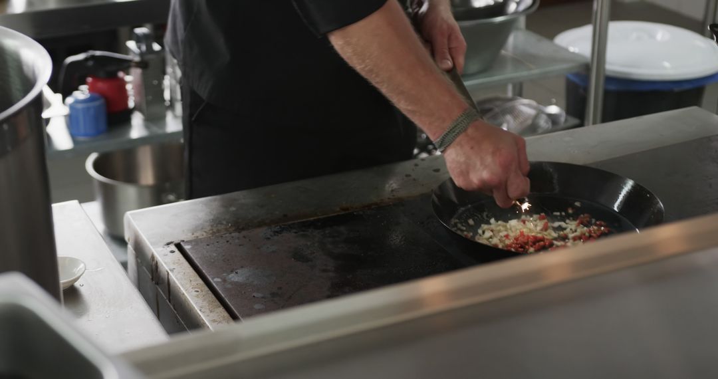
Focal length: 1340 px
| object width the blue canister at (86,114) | 9.3 cm |
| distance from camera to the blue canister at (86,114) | 268.0 cm |
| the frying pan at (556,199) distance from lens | 190.6 cm |
